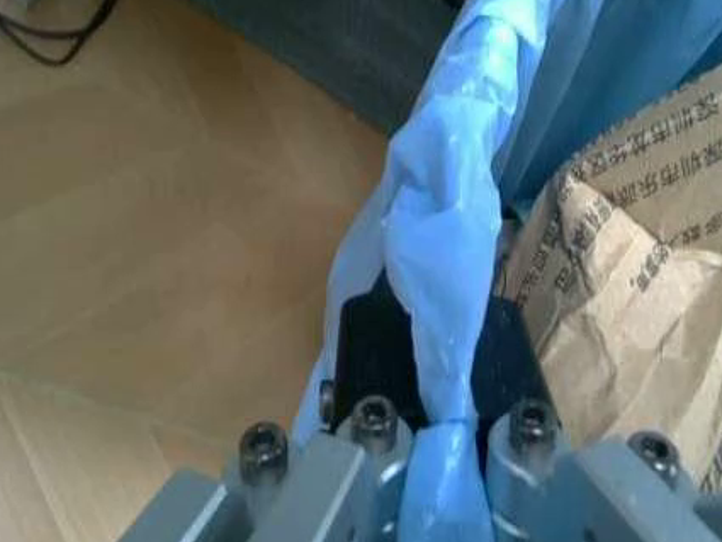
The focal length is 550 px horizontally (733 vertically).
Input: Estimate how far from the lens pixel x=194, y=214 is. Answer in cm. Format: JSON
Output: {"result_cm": 93.0}
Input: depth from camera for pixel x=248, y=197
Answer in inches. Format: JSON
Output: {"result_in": 39.1}
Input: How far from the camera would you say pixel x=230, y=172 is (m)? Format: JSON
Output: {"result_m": 0.988}
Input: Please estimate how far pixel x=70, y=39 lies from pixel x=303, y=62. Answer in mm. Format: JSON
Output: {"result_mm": 414}
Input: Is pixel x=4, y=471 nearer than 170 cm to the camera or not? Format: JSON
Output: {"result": true}
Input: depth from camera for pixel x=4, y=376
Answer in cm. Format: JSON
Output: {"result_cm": 73.5}
